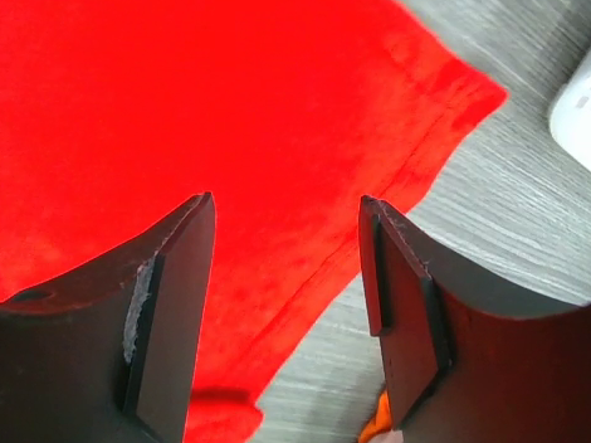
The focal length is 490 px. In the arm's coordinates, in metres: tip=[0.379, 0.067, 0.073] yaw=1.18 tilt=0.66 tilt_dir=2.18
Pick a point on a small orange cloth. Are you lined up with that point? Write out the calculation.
Small orange cloth: at (380, 423)
Spot straight below the gripper: (235, 153)
Offset right in the image ≈ 0.081 m
Offset up in the image ≈ -0.176 m
Image right, in the arm's axes = (cos(yaw), sin(yaw)) = (cos(1.18), sin(1.18)) = (0.381, 0.925)
Image up, in the arm's axes = (-sin(yaw), cos(yaw)) = (-0.925, 0.381)
Move = offset right × image right + offset up × image up = 0.081 × (0.381, 0.925) + (-0.176) × (-0.925, 0.381) = (0.194, 0.008) m
Target = tip + move = (0.379, 0.067) + (0.194, 0.008) = (0.573, 0.075) m
Distance to move = √(0.194² + 0.008²) = 0.194 m
Lined up (within 0.02 m)? 0.194 ≥ 0.02, so no
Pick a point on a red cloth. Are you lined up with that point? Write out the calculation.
Red cloth: at (126, 38)
Spot straight below the gripper: (235, 153)
Offset right in the image ≈ -0.038 m
Offset up in the image ≈ 0.047 m
Image right, in the arm's axes = (cos(yaw), sin(yaw)) = (cos(1.18), sin(1.18)) = (0.381, 0.925)
Image up, in the arm's axes = (-sin(yaw), cos(yaw)) = (-0.925, 0.381)
Move = offset right × image right + offset up × image up = -0.038 × (0.381, 0.925) + 0.047 × (-0.925, 0.381) = (-0.058, -0.017) m
Target = tip + move = (0.379, 0.067) + (-0.058, -0.017) = (0.321, 0.050) m
Distance to move = √((-0.058)² + (-0.017)²) = 0.060 m
Lined up (within 0.02 m)? 0.060 ≥ 0.02, so no
